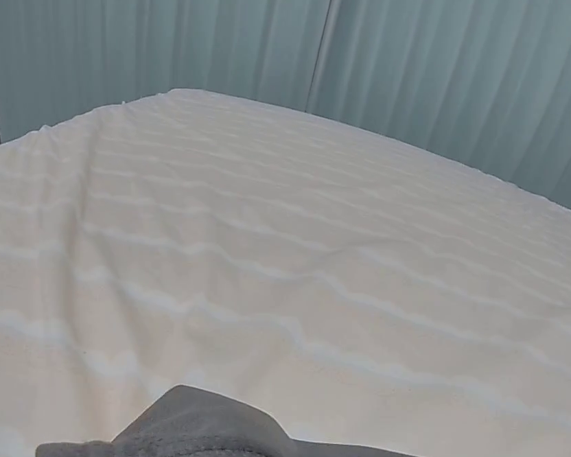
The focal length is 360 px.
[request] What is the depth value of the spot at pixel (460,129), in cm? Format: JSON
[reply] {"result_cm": 142.2}
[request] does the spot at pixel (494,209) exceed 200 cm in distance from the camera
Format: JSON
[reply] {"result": false}
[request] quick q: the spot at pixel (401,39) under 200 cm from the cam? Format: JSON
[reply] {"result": true}
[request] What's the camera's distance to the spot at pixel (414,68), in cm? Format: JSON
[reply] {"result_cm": 136.4}
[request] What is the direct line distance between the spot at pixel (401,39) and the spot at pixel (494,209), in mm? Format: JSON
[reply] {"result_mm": 891}
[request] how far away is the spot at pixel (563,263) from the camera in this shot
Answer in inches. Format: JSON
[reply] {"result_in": 23.2}
